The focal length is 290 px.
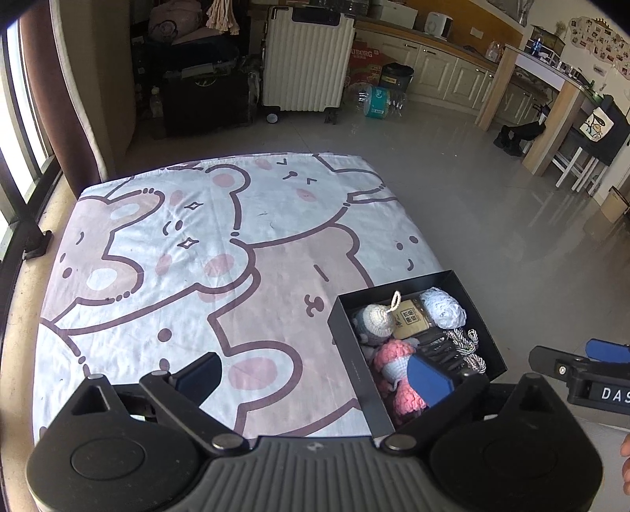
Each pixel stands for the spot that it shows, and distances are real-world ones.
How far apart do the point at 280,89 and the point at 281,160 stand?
0.670 metres

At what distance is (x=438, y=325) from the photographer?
1.314 feet

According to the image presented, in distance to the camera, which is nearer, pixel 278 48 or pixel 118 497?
pixel 118 497

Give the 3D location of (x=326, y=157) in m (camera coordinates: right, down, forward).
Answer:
(0.030, -0.316, 0.661)

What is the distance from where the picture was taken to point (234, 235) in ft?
1.581

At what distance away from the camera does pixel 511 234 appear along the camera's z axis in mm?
934

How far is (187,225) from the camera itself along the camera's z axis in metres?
0.482

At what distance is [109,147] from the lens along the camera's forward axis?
0.587 meters

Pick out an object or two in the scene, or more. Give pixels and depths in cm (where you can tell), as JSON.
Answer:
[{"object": "bear-print table cover", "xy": [189, 252], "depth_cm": 44.8}, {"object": "window railing", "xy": [20, 221]}, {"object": "white suitcase", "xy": [307, 59], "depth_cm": 92.3}]

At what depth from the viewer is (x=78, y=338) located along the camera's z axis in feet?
1.107

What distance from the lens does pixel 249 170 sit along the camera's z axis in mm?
594

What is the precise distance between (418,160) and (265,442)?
1.282 metres

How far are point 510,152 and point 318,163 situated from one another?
5.470ft

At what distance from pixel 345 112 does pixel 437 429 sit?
1561 millimetres

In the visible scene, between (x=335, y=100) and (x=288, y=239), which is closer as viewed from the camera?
(x=288, y=239)

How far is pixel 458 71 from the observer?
150.8cm

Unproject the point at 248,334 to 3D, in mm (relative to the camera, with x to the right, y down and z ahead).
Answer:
(-88, 62, 385)

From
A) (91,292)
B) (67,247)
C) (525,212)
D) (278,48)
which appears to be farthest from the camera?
(525,212)
